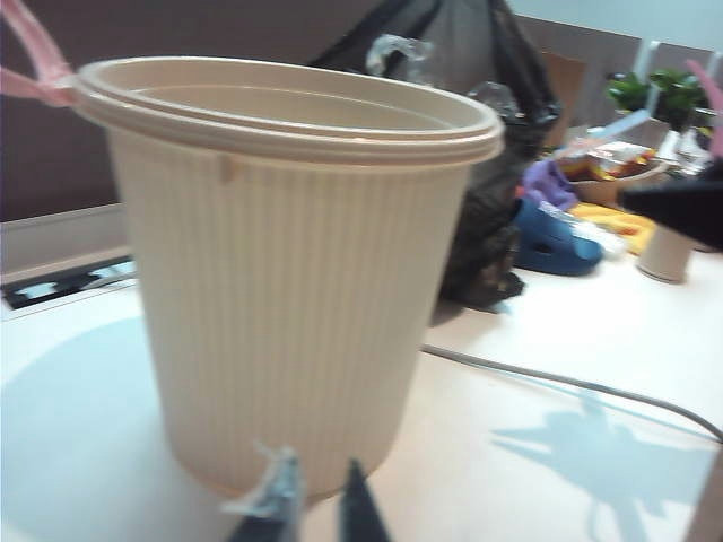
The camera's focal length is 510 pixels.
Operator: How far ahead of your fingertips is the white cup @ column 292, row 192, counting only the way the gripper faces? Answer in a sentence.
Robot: For the fingertips to be even with the white cup @ column 292, row 192, the arm must advance 15.1 cm.
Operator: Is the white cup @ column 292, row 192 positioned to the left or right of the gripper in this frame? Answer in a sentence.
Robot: To center on the white cup @ column 292, row 192, the arm must translate left.
